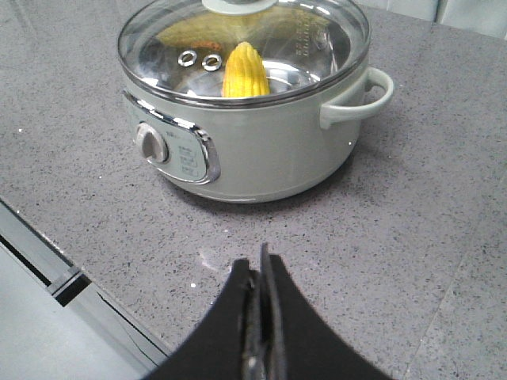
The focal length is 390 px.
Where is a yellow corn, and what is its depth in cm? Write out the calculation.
Position in the image: (243, 72)
Opposite edges: (225, 69), (265, 69)
Size in the image = 265 - 225 = 40 px
Actual size ≈ 4.4 cm
Distance from the camera = focal length × actual size / size in the image = 390 × 4.4 / 40 = 42.9 cm
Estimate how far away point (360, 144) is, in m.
0.462
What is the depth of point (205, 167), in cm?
33.5
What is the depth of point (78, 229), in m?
0.399
